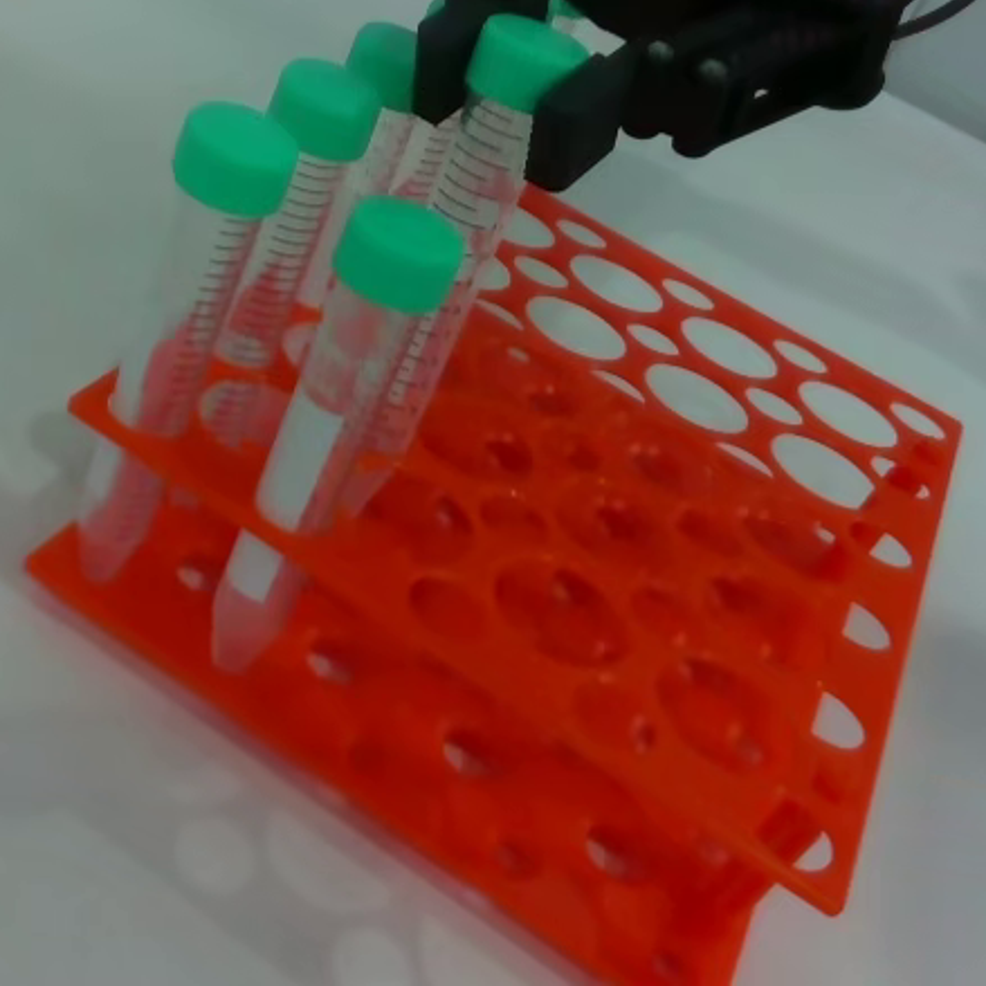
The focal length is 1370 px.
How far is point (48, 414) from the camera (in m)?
0.342
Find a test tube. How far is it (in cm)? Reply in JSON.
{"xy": [236, 156], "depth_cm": 22.8}
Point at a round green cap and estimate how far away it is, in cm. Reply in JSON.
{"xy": [326, 108], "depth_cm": 25.5}
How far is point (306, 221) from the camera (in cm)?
27.5
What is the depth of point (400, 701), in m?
0.296
